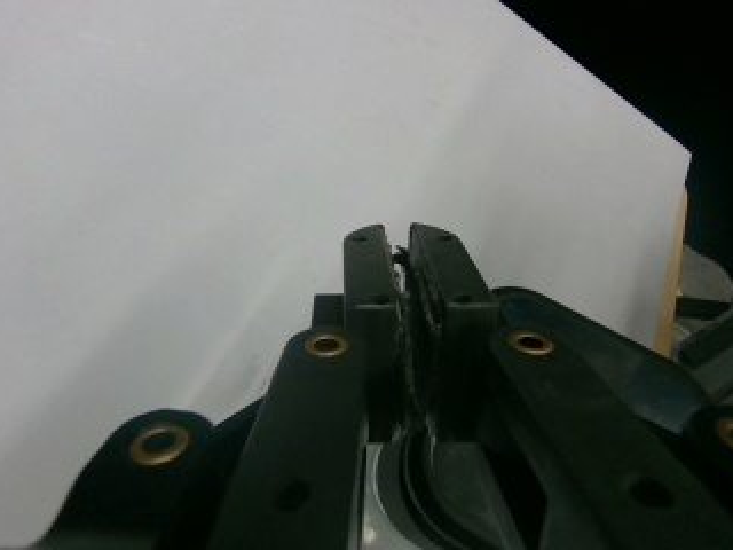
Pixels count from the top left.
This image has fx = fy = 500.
**Question:** Range to the surface at (468,383)?
**Answer:** 0.08 m

**Question:** the camera and the surface at (388,347) more than 0.039 m apart? (Y/N)
**Answer:** Y

**Question:** What's the camera depth reading for the surface at (637,131)?
**Answer:** 0.41 m

**Question:** Is the surface at (170,271) nearer the camera than the surface at (518,397), or is it the reverse?
**Answer:** The surface at (518,397)

**Question:** What's the camera depth reading for the surface at (553,200)?
**Answer:** 0.32 m

**Question:** depth of the surface at (369,81)
**Answer:** 0.30 m

